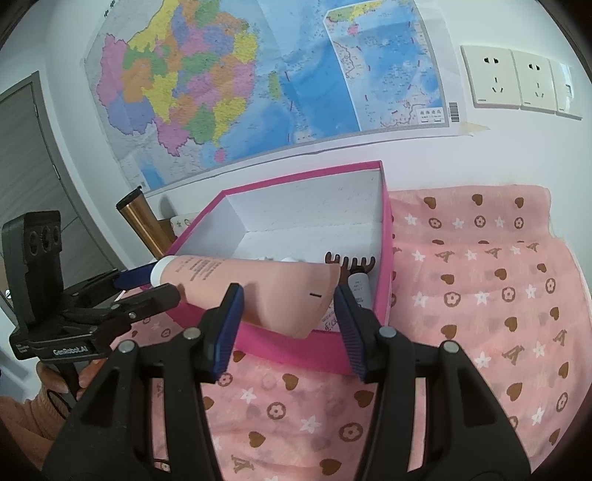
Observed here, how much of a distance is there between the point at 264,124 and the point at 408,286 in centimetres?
32.1

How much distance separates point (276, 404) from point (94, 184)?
51.19 inches

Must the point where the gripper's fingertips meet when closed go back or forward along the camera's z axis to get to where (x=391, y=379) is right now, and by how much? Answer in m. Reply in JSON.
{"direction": "back", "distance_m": 0.077}

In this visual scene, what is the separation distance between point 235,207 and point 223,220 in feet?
0.122

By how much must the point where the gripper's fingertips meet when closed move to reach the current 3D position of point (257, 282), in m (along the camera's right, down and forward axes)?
(-0.018, -0.007, 0.002)

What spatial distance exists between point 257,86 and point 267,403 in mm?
426

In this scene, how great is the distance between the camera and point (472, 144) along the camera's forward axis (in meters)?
0.221

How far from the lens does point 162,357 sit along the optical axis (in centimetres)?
6.5

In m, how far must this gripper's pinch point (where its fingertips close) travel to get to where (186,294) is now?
0.082

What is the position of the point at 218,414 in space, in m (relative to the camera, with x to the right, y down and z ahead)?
(-0.077, 0.204, 0.185)

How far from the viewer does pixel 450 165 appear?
0.257 metres

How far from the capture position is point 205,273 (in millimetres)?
153

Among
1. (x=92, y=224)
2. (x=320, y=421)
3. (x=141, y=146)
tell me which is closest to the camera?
(x=320, y=421)

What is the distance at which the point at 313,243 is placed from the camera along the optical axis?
36.8cm

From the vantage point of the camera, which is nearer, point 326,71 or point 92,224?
point 326,71

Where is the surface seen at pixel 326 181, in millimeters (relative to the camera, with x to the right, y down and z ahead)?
(58, -76, 330)

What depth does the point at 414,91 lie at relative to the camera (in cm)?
22.0

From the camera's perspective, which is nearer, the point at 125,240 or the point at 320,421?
the point at 320,421

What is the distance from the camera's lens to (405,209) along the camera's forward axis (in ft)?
1.012

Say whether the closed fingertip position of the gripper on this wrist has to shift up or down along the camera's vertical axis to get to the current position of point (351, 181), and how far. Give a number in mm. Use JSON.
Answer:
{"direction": "up", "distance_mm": 110}

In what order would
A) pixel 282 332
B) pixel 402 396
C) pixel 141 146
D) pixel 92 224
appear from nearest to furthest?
pixel 402 396 < pixel 282 332 < pixel 141 146 < pixel 92 224

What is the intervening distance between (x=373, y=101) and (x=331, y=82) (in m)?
0.064

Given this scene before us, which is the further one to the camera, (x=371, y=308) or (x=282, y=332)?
(x=371, y=308)

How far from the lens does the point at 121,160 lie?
0.606 m

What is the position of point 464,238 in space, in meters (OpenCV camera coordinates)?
(0.262, 0.010, 0.260)

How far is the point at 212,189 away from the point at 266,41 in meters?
0.343

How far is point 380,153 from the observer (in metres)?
0.302
